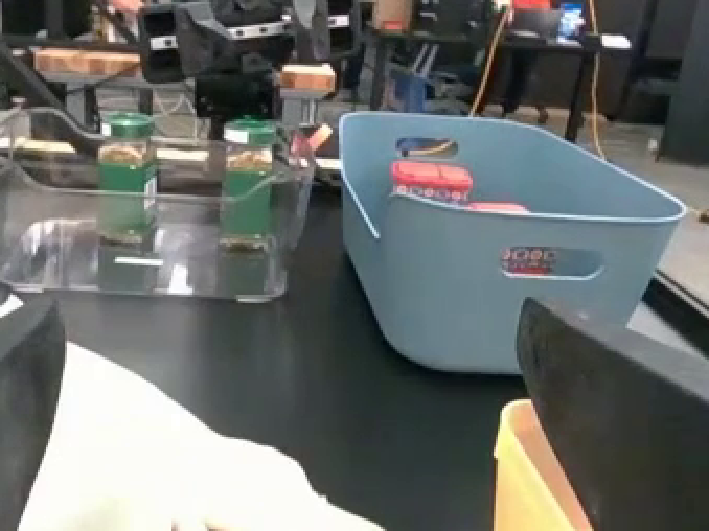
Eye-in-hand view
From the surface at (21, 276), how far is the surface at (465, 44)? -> 132.2 in
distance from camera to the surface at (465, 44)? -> 139.0 in
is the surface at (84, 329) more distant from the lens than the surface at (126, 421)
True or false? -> true
